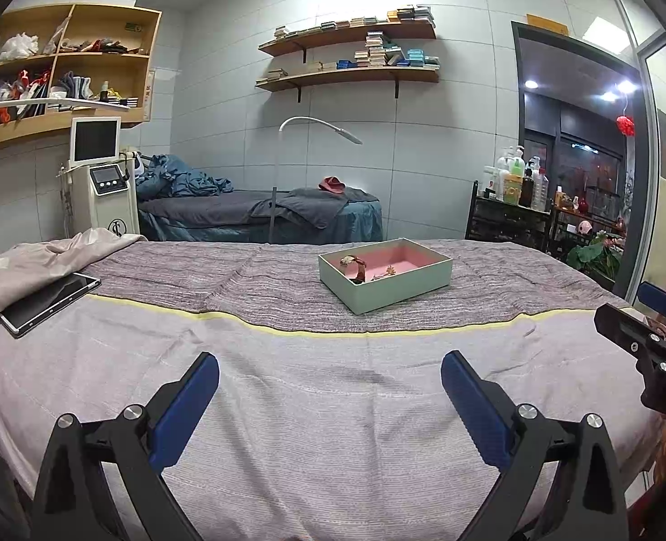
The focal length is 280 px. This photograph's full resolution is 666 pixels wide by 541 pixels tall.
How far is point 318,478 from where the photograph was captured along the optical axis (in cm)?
16.4

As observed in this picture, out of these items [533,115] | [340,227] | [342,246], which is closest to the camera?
[342,246]

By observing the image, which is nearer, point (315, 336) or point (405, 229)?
point (315, 336)

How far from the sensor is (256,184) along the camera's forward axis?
2.046 metres

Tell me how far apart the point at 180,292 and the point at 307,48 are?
1942 millimetres

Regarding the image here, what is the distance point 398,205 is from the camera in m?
1.632

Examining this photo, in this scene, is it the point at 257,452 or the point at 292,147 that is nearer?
the point at 257,452

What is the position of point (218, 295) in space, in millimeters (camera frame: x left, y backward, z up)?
(189, -433, -41)

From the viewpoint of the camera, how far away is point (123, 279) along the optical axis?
455mm

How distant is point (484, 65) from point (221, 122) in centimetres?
206.4

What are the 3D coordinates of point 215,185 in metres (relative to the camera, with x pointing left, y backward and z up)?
(0.849, -1.822, 0.622)

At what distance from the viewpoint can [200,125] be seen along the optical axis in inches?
84.22

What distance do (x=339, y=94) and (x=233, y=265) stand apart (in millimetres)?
1522

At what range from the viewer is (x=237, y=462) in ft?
0.553

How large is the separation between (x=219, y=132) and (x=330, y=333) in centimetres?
235.3

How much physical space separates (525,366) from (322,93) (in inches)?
74.70

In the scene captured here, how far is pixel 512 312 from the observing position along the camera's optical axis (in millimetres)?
367

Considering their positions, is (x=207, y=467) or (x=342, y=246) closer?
(x=207, y=467)

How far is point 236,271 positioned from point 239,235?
2.576 ft

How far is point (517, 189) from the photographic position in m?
0.909

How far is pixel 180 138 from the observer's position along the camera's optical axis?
2.302m

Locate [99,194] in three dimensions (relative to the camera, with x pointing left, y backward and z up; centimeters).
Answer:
(118.0, -99.9, 39.3)

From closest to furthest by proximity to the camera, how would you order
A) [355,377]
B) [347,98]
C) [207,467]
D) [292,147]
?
[207,467]
[355,377]
[347,98]
[292,147]
